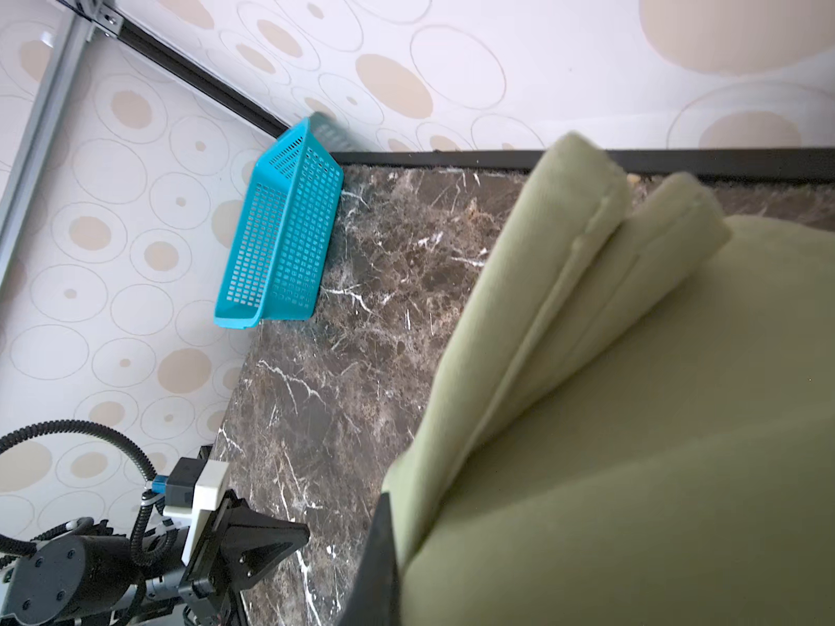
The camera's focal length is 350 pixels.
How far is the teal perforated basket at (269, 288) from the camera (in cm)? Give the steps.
Actual span ≈ 30.7 cm
Opposite edges: (261, 318), (311, 134)
Span in the image = √((311 - 261)² + (318 - 134)²) = 191 px
Depth = focal length × actual span / span in the image = 350 × 30.7 / 191 = 56.3 cm
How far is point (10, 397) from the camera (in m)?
0.637
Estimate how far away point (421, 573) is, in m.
0.063
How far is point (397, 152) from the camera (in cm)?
60.4
